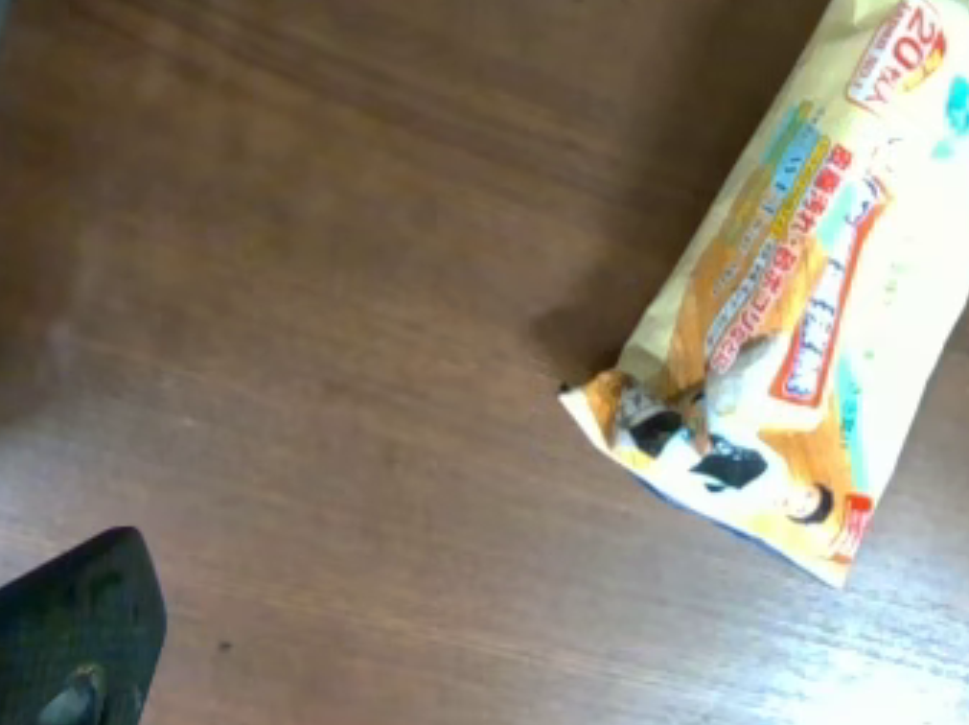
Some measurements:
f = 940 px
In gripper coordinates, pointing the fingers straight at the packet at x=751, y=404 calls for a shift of 41 mm right and 103 mm down.
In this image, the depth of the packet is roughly 295 mm.
